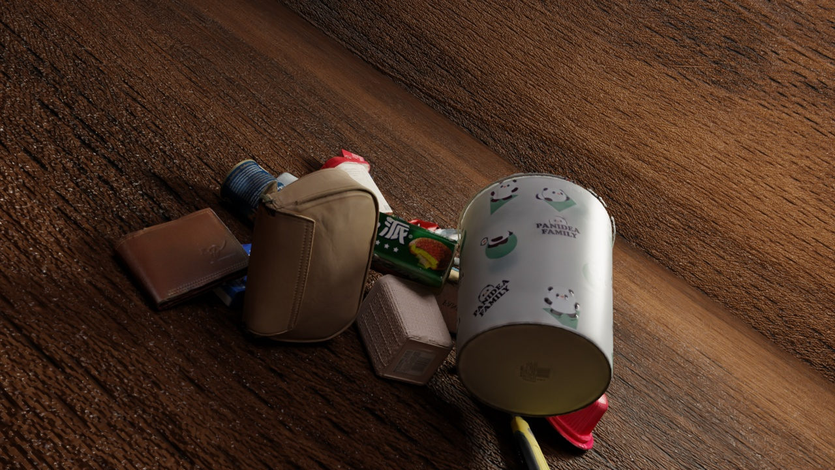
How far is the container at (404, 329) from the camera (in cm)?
78.0
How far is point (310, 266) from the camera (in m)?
0.64
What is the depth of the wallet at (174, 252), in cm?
67.8
